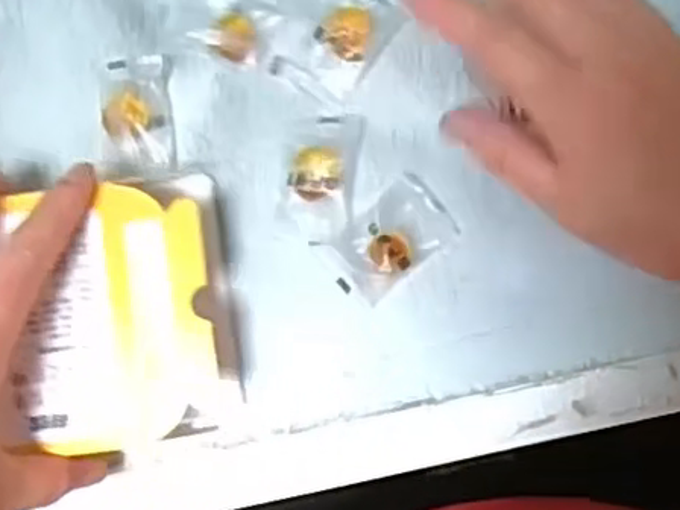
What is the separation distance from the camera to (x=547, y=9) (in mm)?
351

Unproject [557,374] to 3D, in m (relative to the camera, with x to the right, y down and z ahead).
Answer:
(0.090, 0.049, 0.387)

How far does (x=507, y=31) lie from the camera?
0.349 meters

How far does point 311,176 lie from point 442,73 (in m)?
0.073

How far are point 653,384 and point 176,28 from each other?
0.252 meters

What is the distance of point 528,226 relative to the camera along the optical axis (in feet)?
1.299

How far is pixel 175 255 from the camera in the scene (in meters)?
0.366

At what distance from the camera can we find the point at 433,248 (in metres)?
0.398

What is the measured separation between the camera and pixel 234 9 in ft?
1.352

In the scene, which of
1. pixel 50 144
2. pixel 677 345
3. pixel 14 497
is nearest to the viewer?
pixel 14 497

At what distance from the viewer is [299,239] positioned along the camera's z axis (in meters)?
0.401

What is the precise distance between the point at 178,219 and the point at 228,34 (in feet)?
0.306

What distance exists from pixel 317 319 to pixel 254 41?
12.5cm

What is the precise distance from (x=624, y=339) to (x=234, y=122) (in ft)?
0.626

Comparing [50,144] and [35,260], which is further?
[50,144]

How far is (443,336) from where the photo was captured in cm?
39.8

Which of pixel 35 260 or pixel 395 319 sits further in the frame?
pixel 395 319

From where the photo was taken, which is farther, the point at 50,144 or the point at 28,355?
the point at 50,144

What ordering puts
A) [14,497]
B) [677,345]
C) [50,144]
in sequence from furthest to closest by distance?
[50,144] > [677,345] > [14,497]

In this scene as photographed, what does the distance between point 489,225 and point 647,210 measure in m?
0.074

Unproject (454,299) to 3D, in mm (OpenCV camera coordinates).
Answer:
(49, 19, 398)

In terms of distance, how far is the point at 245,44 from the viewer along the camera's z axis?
411mm

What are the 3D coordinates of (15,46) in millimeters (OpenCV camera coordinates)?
(-148, -96, 429)
